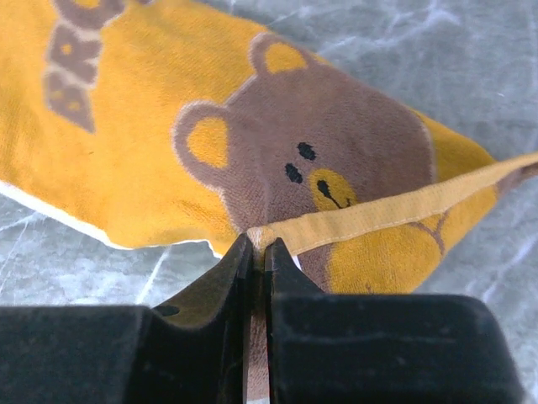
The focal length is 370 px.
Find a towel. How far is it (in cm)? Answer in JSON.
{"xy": [137, 113], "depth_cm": 19.1}
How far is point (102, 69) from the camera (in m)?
0.19
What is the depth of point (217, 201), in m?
0.18
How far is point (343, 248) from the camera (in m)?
0.18
